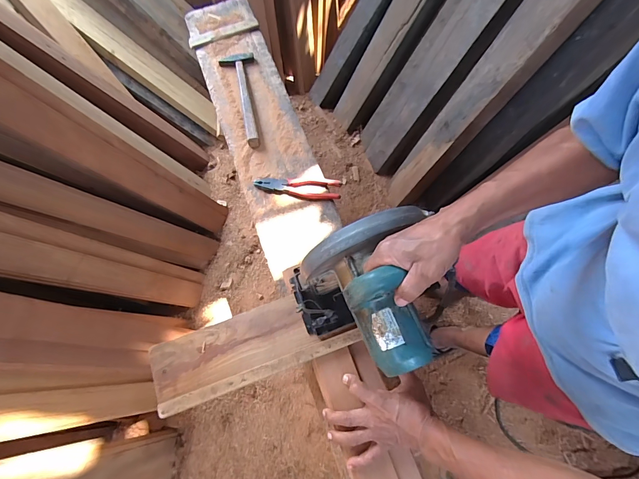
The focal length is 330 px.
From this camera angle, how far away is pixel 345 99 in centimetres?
134.1

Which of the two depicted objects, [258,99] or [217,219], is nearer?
[258,99]

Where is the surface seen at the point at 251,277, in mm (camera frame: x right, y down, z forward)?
(-203, 114, 975)

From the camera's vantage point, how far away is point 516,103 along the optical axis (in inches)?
34.59

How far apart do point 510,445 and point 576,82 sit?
1.101 m

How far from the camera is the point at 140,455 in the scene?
0.700 meters

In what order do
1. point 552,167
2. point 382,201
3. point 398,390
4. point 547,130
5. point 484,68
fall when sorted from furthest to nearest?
point 382,201 → point 547,130 → point 484,68 → point 398,390 → point 552,167

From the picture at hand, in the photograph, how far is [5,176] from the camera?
564mm

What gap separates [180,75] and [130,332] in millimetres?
948

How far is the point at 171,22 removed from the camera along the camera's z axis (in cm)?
106.9

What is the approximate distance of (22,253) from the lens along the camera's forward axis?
555mm

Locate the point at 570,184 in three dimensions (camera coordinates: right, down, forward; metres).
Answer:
(0.289, -0.063, 0.375)

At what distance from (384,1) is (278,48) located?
0.428m

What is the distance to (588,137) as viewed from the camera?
340 millimetres

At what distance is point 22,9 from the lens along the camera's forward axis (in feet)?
2.631

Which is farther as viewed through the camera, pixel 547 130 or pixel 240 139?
pixel 547 130

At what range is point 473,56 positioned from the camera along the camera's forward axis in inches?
36.04

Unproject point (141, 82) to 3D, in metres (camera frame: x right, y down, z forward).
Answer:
(-0.592, -0.520, 1.080)

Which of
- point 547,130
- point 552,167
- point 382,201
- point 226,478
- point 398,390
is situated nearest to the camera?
point 552,167

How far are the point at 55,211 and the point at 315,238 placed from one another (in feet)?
1.686

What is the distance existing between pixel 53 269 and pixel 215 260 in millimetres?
436

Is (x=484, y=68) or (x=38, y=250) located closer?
(x=38, y=250)

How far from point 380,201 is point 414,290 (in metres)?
0.991
